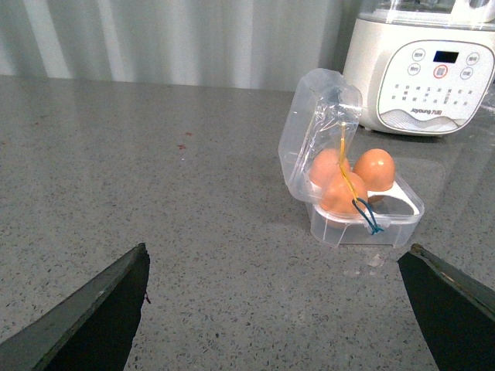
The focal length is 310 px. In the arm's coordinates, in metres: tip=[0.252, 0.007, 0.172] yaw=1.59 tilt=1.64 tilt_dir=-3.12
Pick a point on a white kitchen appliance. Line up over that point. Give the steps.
White kitchen appliance: at (420, 63)
Going straight down, the gripper lands: below the image
Offset right in the image ~ 0.233 m
Offset up in the image ~ 0.377 m
Image right, in the arm's axes = (cos(yaw), sin(yaw)) = (cos(1.59), sin(1.59)) = (-0.019, 1.000)
Image up, in the arm's axes = (-sin(yaw), cos(yaw)) = (-1.000, -0.019)
Move = offset right * image right + offset up * image up = 0.233 * (-0.019, 1.000) + 0.377 * (-1.000, -0.019) = (-0.381, 0.226) m
Goal = tip + move = (0.252, 0.007) + (-0.381, 0.226) = (-0.129, 0.233) m
Distance to move = sqrt((-0.381)**2 + 0.226**2) = 0.443 m
Already lined up (within 0.02 m)? 0.443 >= 0.02, so no
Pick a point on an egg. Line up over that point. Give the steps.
Egg: at (323, 169)
Going straight down, the gripper lands: below the image
Offset right in the image ~ 0.052 m
Offset up in the image ~ 0.138 m
Image right, in the arm's axes = (cos(yaw), sin(yaw)) = (cos(1.59), sin(1.59)) = (-0.019, 1.000)
Image up, in the arm's axes = (-sin(yaw), cos(yaw)) = (-1.000, -0.019)
Move = offset right * image right + offset up * image up = 0.052 * (-0.019, 1.000) + 0.138 * (-1.000, -0.019) = (-0.139, 0.049) m
Goal = tip + move = (0.252, 0.007) + (-0.139, 0.049) = (0.113, 0.056) m
Distance to move = sqrt((-0.139)**2 + 0.049**2) = 0.147 m
Already lined up (within 0.02 m)? 0.147 >= 0.02, so no
